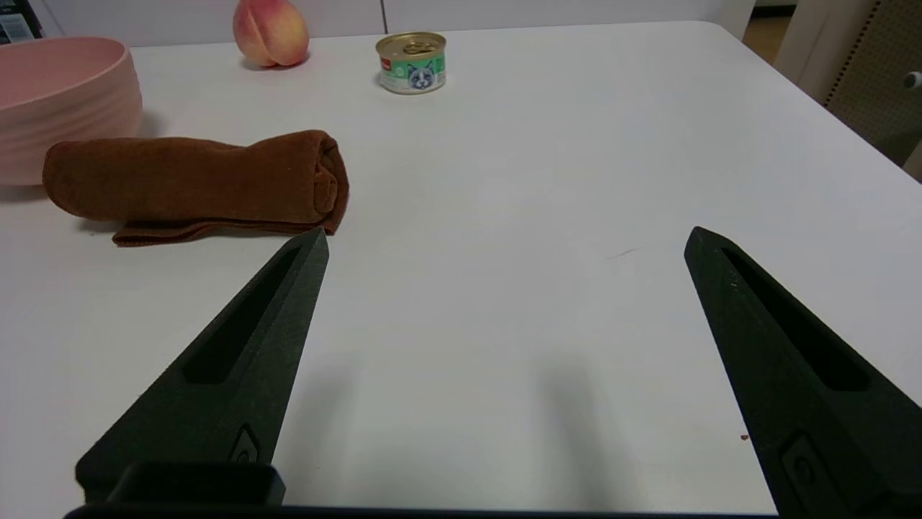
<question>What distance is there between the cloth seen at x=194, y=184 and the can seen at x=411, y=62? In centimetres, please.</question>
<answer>roughly 23.4 centimetres</answer>
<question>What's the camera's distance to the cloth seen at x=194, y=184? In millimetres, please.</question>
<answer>roughly 271 millimetres</answer>
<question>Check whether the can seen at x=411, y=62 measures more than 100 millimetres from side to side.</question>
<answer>nope</answer>
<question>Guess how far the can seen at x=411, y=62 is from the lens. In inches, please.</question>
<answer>roughly 16.8 inches</answer>
